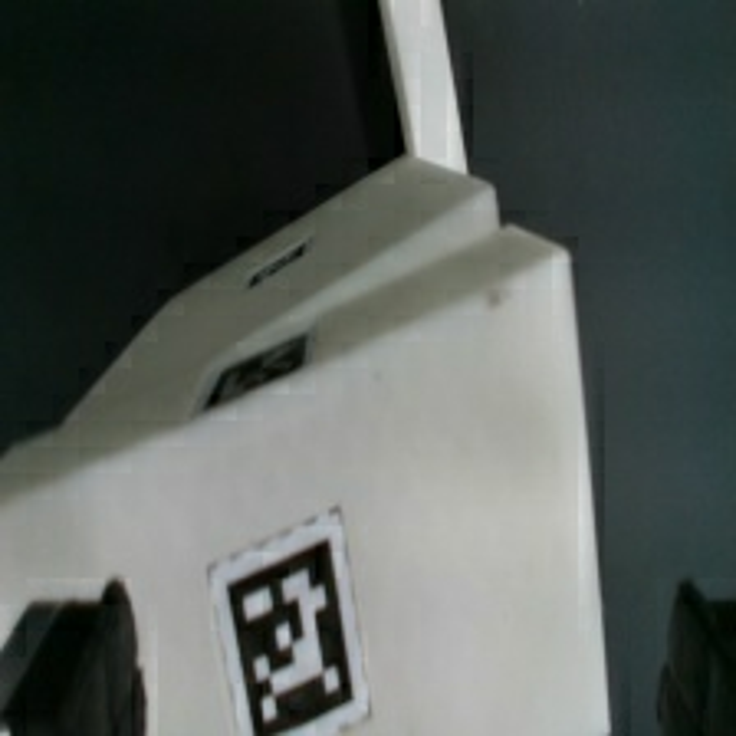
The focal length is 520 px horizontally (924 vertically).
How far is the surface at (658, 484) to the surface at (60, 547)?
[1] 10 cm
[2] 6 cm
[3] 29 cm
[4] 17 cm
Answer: [3]
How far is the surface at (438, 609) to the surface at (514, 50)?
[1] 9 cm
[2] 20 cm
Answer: [2]
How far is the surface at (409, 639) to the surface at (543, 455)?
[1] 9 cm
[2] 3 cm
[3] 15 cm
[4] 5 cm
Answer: [2]
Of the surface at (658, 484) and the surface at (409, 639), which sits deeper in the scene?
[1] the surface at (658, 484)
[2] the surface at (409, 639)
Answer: [1]
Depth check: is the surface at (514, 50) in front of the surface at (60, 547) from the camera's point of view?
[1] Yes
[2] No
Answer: [2]
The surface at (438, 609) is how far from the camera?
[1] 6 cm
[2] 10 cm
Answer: [2]
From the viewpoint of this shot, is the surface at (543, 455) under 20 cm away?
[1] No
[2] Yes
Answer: [2]
